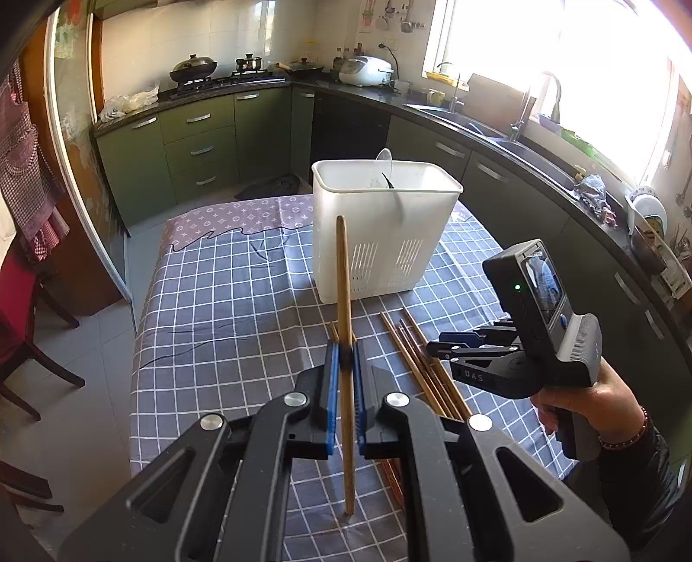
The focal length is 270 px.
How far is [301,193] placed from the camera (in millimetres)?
1810

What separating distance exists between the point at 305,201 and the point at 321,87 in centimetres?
117.4

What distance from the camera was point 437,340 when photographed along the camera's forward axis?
11.91 inches

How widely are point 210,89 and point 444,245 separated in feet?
5.25

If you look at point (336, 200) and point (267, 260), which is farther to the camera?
point (267, 260)

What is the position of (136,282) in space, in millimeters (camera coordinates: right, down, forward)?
(-1144, -6, 1139)

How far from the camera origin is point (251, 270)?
34.6 centimetres

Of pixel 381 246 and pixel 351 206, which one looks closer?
pixel 351 206

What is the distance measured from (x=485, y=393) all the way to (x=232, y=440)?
0.29 m

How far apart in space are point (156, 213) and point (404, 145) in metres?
1.55

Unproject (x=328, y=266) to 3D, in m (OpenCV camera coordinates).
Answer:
(-0.015, -0.017, 0.270)

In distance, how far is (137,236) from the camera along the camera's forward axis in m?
1.37

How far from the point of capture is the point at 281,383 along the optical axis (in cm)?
25.0

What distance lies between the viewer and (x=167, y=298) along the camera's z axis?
0.974 feet

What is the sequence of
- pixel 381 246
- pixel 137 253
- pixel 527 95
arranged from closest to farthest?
pixel 381 246
pixel 527 95
pixel 137 253

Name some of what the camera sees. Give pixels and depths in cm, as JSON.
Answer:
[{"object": "white utensil holder", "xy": [387, 234], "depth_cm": 25.2}]

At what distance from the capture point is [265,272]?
0.35m

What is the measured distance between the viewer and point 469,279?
0.38m
